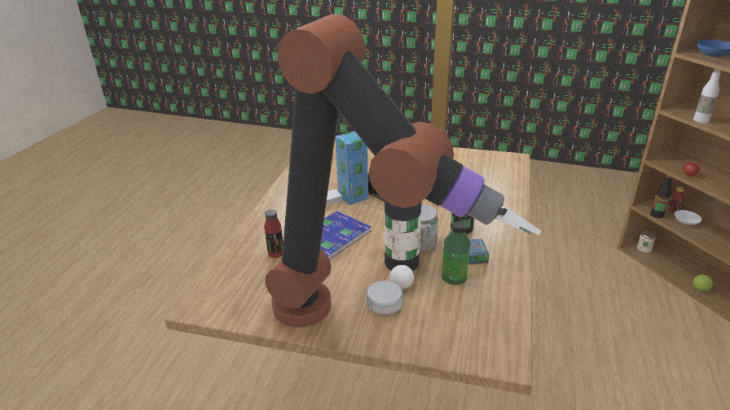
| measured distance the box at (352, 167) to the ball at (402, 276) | 0.42 metres |
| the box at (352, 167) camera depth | 1.56 metres |
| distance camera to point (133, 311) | 2.53 metres |
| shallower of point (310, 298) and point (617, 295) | Point (310, 298) |
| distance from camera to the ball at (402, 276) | 1.26 metres |
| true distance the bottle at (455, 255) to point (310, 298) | 0.35 metres |
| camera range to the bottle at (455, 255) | 1.25 metres |
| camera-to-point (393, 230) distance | 1.28 metres |
